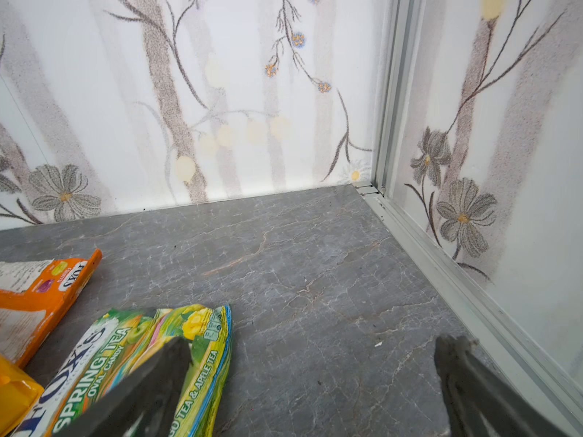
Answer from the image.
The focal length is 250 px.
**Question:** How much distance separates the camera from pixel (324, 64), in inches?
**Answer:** Approximately 16.9 in.

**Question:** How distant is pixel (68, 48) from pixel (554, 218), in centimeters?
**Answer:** Approximately 64.3 cm.

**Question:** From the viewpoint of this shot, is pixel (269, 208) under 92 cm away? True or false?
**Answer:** True.

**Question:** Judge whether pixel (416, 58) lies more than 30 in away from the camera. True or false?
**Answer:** False.

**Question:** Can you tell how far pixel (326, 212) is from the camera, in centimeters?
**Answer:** Approximately 42.2 cm.

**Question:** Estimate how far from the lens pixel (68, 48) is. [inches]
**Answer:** Approximately 14.7 in.

